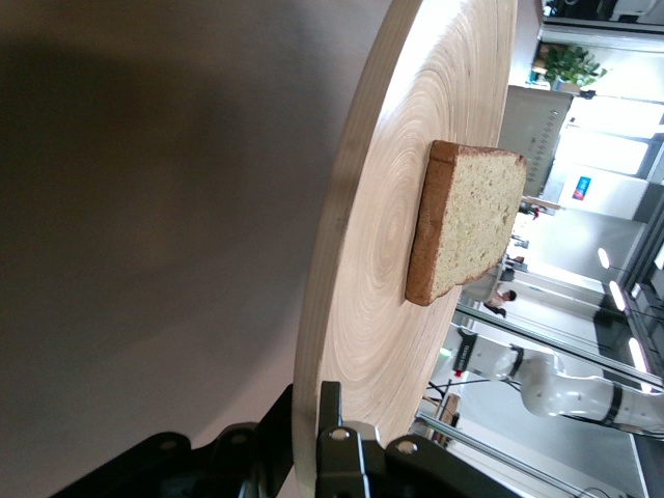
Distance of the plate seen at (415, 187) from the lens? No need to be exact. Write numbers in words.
twenty-two centimetres
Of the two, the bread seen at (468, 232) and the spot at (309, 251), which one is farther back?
the spot at (309, 251)
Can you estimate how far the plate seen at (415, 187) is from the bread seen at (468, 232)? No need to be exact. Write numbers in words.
seven centimetres
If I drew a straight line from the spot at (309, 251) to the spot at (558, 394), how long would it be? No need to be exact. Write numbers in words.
ninety-three centimetres
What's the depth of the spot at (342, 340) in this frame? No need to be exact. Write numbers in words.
eighteen centimetres
